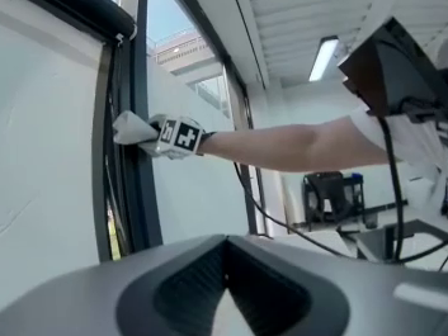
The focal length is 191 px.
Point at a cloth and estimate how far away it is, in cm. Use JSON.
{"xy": [134, 130], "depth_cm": 39.6}
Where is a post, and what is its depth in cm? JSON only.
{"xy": [137, 199], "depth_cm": 40.5}
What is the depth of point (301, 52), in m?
2.029
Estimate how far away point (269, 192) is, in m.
1.993
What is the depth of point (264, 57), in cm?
208.5
